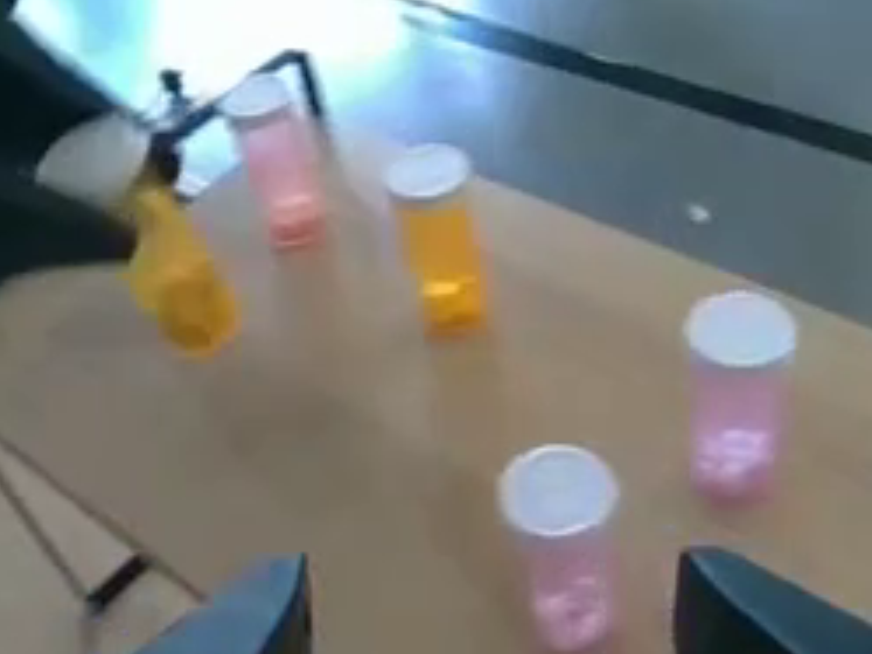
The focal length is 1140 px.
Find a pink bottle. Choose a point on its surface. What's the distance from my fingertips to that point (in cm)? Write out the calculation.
Where the fingertips would meet: pixel (516, 594), depth ≈ 10.9 cm
Pink bottle: pixel (737, 327), depth ≈ 28.9 cm
Ahead = object depth - fingertip depth = 28.9 - 10.9 = 18.0 cm
Right of the fingertips ≈ 7.4 cm
Down from the fingertips ≈ -3.7 cm
Straight-line distance = sqrt(ahead^2 + right^2 + down^2) = sqrt(18.0^2 + 7.4^2 + (-3.7)^2) = 19.8 cm
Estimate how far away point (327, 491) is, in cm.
35.4
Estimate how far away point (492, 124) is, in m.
2.156
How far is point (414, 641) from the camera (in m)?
0.314
